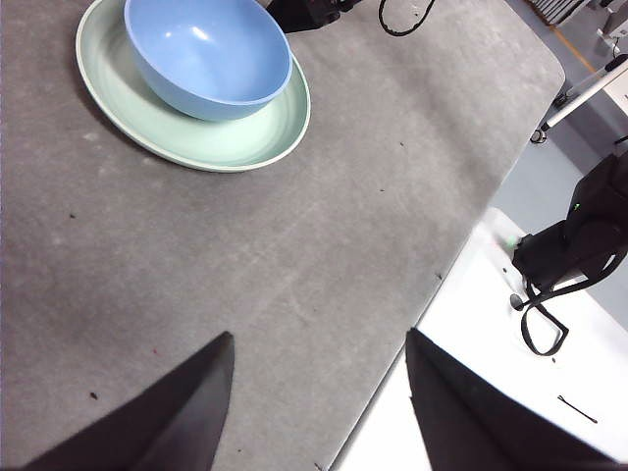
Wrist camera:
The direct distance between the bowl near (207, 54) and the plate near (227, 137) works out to 4 in.
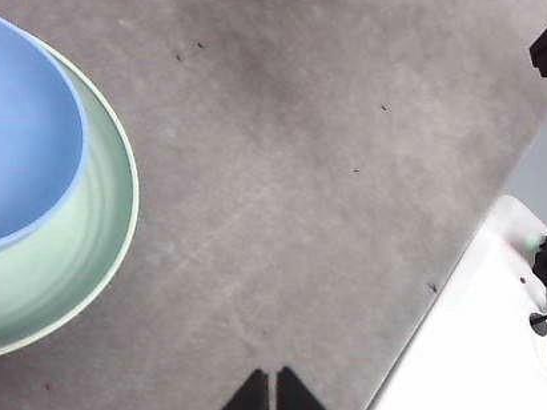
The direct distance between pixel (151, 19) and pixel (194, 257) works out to 7 in.
